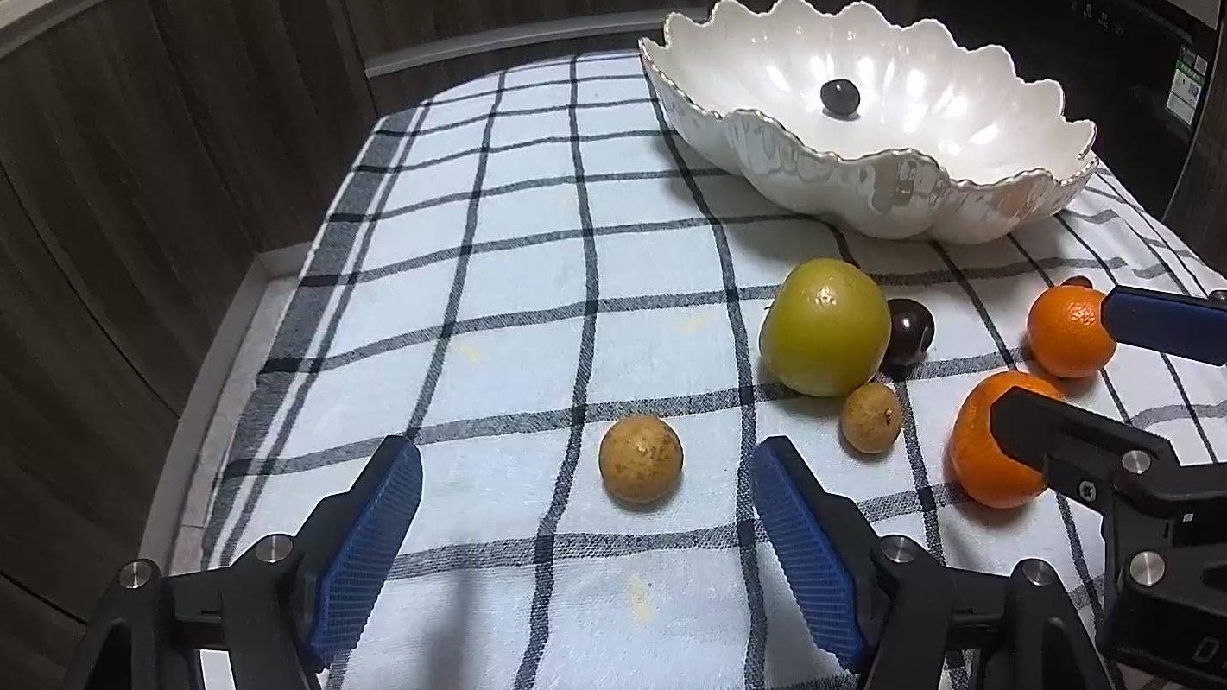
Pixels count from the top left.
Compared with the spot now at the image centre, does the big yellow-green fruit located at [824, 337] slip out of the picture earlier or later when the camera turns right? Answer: later
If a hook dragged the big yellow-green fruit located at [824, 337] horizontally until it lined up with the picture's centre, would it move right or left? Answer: left
